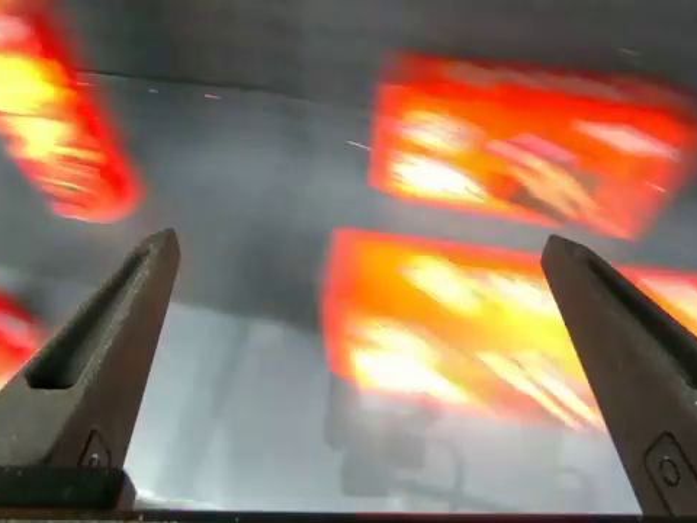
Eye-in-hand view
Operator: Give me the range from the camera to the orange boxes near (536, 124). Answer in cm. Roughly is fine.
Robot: 32 centimeters.
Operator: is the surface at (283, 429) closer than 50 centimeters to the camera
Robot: Yes.
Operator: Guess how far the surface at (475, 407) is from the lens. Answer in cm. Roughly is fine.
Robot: 31 centimeters.
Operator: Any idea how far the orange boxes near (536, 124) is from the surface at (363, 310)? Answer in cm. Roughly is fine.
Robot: 19 centimeters.
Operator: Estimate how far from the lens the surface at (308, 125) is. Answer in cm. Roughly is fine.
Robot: 43 centimeters.
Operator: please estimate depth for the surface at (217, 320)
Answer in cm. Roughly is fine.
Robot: 34 centimeters.
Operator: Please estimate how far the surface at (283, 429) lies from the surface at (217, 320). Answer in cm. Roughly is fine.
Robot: 9 centimeters.
